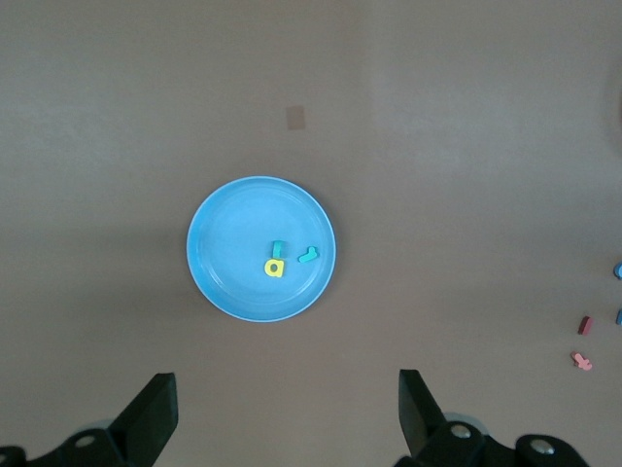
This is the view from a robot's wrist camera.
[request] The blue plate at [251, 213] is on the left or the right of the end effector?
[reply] Left
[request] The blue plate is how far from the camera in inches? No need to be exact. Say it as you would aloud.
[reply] Twenty inches
